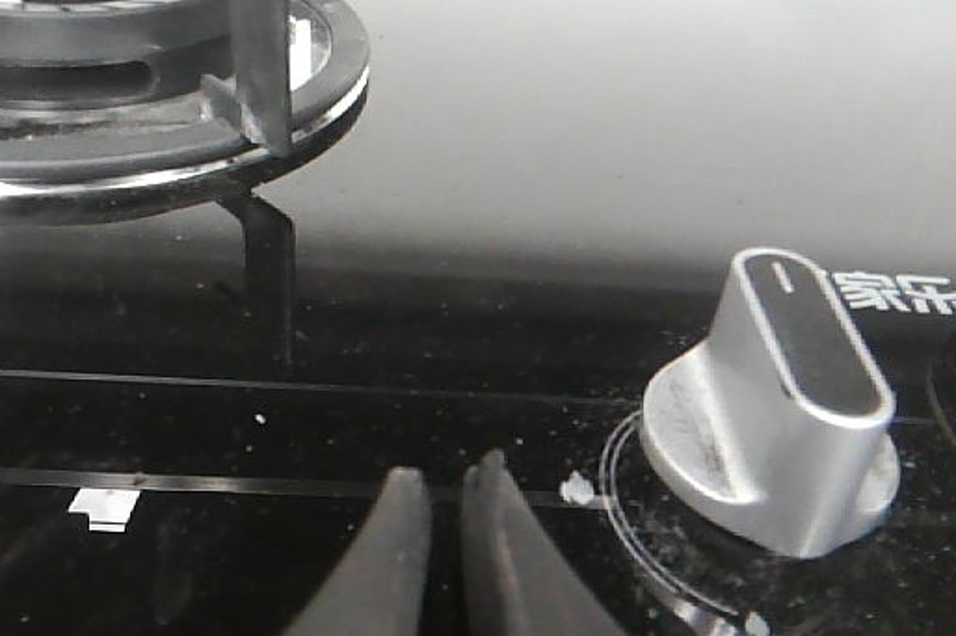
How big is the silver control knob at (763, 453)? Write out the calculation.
Real size ≈ 3.8 cm
Endpoints: (716, 523), (851, 324)
Size in pixels = √((851 - 716)² + (523 - 324)²) = 240 px
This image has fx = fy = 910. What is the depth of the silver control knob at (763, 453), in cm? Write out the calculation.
Distance from the camera = focal length · real size / size in pixels = 910 · 3.8 / 240 = 14.4 cm
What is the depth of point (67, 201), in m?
0.231
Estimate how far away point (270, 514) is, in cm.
15.6
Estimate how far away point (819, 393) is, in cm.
13.2
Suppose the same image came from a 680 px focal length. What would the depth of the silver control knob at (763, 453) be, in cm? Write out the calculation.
Distance from the camera = focal length · real size / size in pixels = 680 · 3.8 / 240 = 10.8 cm
